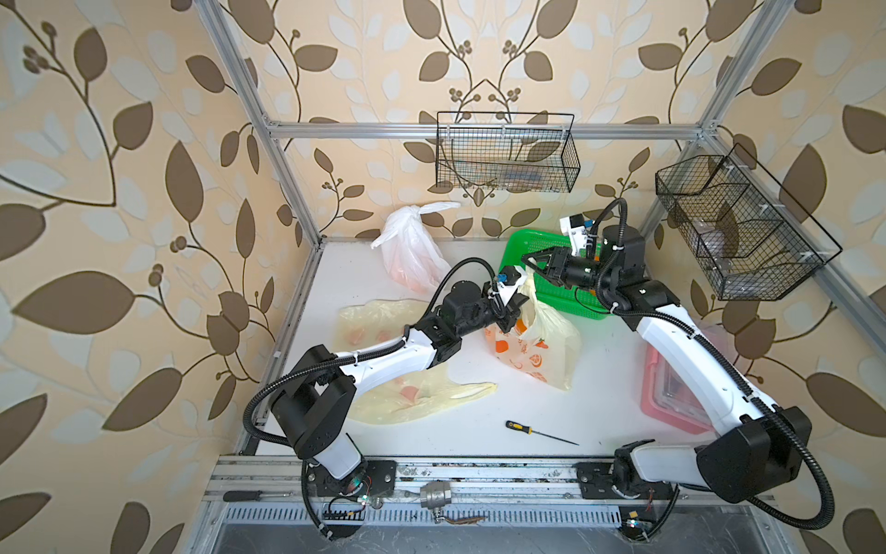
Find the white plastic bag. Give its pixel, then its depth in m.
(415, 261), 1.002 m
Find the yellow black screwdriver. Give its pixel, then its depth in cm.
(517, 426), 82.1 cm
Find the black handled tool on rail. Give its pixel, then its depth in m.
(246, 496), 0.718 m
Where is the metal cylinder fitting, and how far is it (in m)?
(435, 494), 0.700 m
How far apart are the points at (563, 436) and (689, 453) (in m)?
0.348
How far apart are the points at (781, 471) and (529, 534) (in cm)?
47.2
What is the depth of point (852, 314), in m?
0.563
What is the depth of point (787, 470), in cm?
42.3
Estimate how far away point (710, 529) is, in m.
0.695
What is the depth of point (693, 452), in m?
0.496
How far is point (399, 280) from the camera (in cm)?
106.8
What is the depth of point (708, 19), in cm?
75.2
